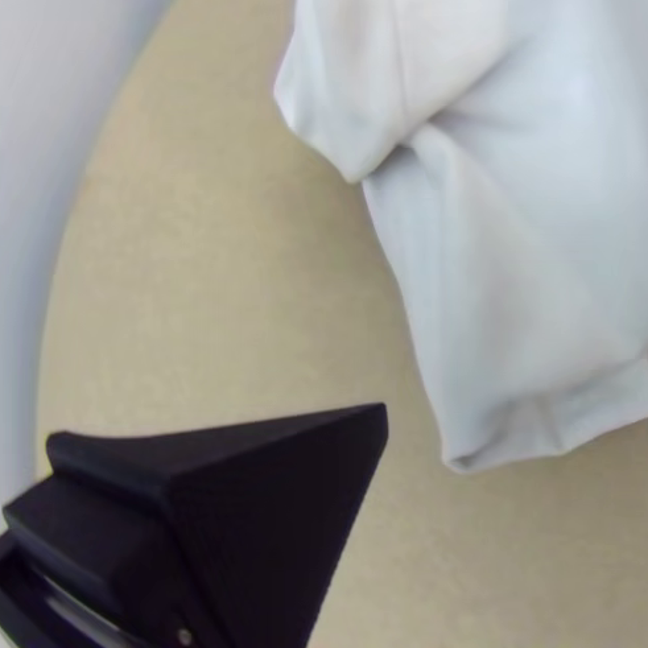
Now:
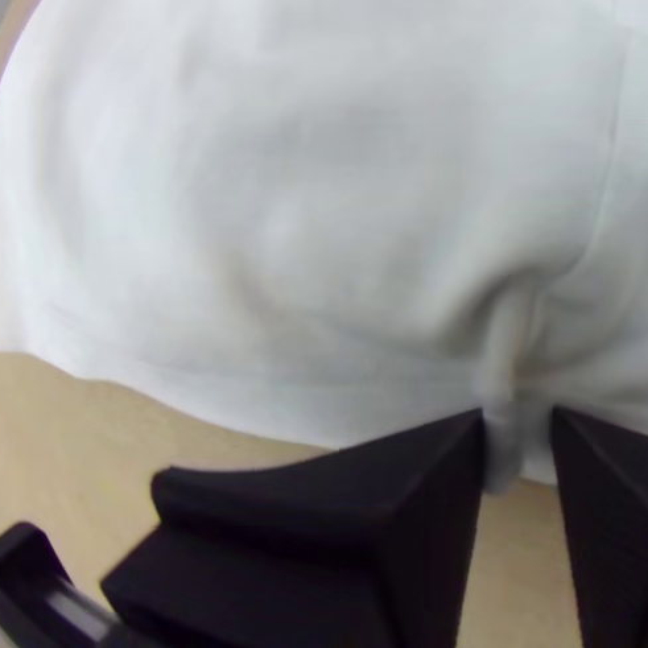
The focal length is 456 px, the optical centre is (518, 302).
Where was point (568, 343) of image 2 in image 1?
out of view
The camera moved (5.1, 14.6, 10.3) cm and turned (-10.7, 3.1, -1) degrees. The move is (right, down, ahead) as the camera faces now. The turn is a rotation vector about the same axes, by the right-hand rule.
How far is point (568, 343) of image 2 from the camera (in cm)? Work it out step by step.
Match in image 1: out of view, so can't triangulate
Depth by eye ≈ 10.6 cm
